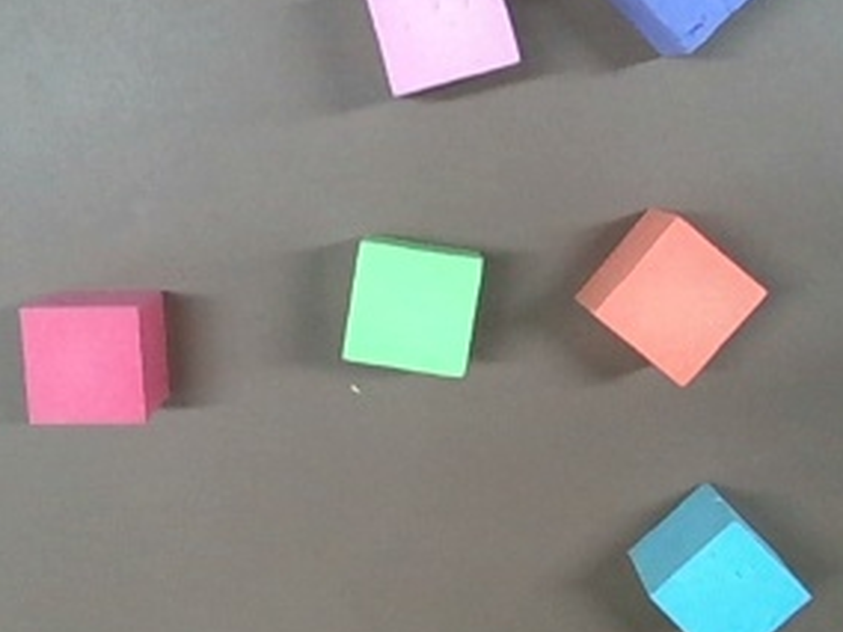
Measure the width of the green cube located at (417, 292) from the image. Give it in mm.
My estimate is 60 millimeters.

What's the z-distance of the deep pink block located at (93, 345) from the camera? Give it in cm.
Its depth is about 56.4 centimeters.

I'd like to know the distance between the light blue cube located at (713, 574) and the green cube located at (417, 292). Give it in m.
It's about 0.206 meters.

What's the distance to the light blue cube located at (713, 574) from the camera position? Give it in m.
Around 0.575 meters.

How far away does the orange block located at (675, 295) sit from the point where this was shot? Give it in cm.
The orange block located at (675, 295) sits about 55.5 centimeters away.

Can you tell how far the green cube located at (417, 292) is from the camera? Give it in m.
Maybe 0.557 meters.

